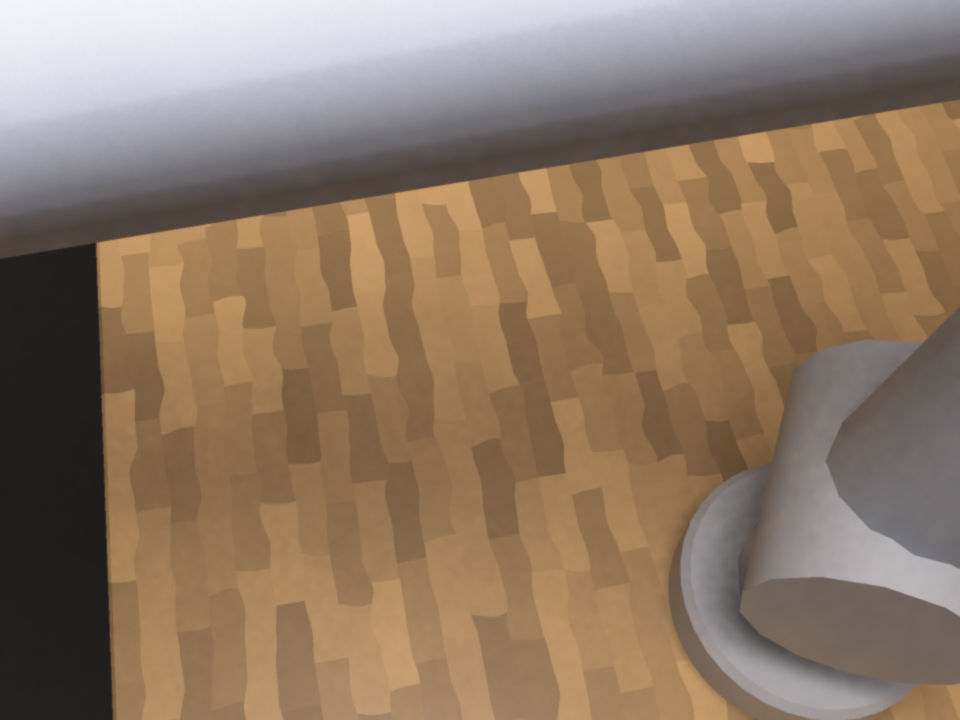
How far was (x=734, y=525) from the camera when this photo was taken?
553 mm

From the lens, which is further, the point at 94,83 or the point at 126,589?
the point at 126,589

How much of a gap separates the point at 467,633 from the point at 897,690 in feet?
0.656

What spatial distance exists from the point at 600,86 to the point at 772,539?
0.308 m

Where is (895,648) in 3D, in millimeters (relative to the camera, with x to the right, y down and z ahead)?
(161, 112, 443)

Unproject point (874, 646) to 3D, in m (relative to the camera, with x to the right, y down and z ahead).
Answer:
(0.155, 0.112, 0.448)

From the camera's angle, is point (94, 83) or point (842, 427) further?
point (842, 427)

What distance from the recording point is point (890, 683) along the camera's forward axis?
1.709 ft

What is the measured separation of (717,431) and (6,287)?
1218 millimetres

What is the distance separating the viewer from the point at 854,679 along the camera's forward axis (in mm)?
521

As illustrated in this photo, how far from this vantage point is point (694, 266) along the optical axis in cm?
66.8

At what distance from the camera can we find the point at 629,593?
0.570m

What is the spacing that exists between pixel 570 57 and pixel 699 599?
41.2cm

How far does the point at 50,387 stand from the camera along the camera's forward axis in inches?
58.35

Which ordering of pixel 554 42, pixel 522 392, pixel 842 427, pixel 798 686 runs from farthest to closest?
pixel 522 392 → pixel 798 686 → pixel 842 427 → pixel 554 42

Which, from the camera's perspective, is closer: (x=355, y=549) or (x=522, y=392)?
(x=355, y=549)

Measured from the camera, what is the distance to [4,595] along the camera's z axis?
1348 mm

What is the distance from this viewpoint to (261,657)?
1.780ft

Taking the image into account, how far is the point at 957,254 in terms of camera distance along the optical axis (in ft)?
2.247

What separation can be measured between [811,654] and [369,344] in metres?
0.283

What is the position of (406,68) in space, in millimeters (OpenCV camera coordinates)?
(-11, -42, 164)

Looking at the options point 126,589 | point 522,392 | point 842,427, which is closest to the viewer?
point 842,427

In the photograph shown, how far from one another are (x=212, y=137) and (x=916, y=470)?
285mm
